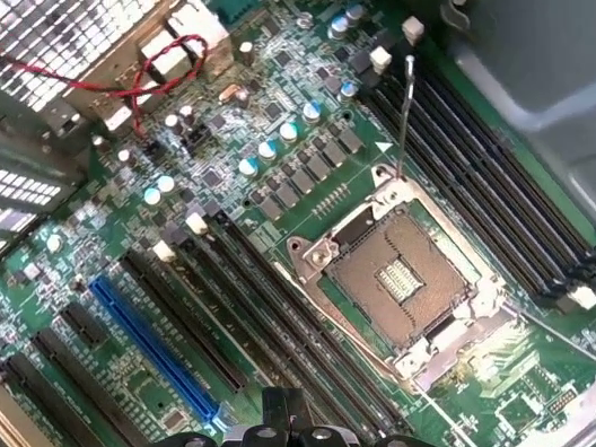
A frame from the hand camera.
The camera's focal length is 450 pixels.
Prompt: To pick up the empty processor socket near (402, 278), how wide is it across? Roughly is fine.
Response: 6 centimeters.

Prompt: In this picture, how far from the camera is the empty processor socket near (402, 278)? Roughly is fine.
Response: 22 centimeters.

